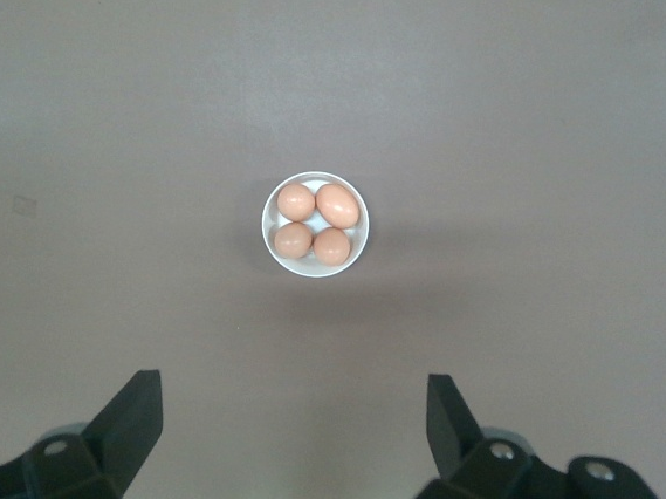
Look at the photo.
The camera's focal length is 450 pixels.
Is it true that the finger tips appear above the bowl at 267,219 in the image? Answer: No.
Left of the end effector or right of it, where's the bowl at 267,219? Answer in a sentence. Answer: For alignment with the bowl at 267,219, the direction of travel is left.
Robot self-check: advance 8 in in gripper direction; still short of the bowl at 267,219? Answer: yes
